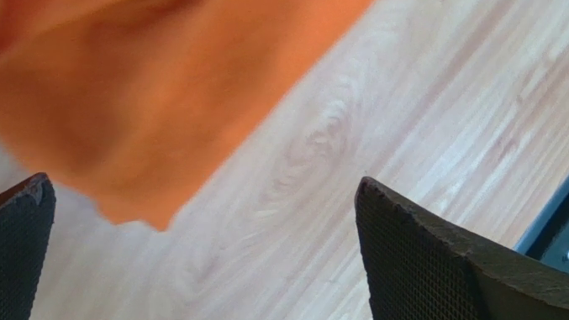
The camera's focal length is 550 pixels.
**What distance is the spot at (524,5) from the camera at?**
28.4 cm

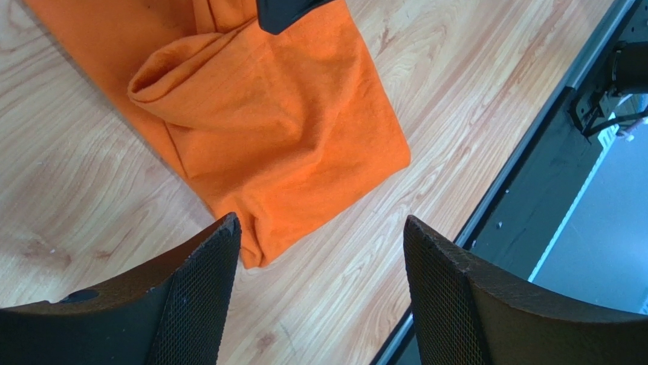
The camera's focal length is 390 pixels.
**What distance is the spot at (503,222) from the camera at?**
44.1 cm

